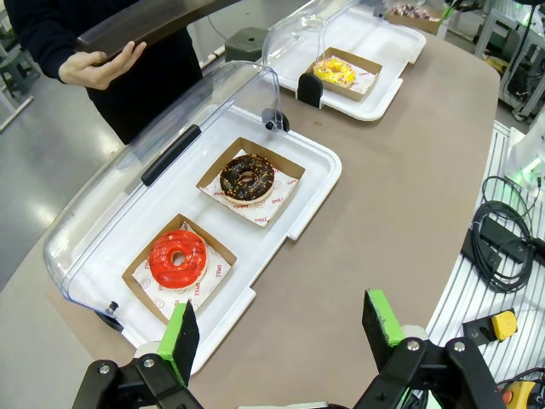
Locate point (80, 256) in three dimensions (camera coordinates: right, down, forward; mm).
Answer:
(-221, 55, 306)

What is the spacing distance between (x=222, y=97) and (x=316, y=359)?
0.392 m

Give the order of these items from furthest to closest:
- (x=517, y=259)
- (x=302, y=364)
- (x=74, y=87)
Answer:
(x=74, y=87) > (x=517, y=259) > (x=302, y=364)

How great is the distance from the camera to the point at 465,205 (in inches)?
19.98

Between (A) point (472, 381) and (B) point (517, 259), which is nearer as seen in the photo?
(A) point (472, 381)

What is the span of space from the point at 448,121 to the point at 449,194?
202 mm

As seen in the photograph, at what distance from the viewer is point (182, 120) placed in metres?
0.373

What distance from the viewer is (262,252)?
47.3 centimetres

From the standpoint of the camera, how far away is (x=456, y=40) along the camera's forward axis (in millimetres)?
2188

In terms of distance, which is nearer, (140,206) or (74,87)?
(140,206)

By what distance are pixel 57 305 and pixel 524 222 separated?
1092mm

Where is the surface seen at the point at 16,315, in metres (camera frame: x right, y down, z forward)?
(-1.473, 0.616, 1.252)

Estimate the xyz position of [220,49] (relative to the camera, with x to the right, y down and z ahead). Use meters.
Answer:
(-0.400, -1.245, 2.175)

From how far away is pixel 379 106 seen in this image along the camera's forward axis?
0.588m

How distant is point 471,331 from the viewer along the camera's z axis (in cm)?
51.8

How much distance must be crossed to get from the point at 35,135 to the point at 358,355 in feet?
9.033

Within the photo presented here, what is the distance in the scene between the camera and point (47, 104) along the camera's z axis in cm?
215.8

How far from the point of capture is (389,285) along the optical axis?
1.484ft

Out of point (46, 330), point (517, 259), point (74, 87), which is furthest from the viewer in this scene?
point (74, 87)

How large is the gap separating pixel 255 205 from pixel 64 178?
1.846 metres

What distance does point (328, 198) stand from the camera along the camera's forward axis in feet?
1.729

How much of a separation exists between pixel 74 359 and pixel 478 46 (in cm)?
308.7

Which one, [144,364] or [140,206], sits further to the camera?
[140,206]
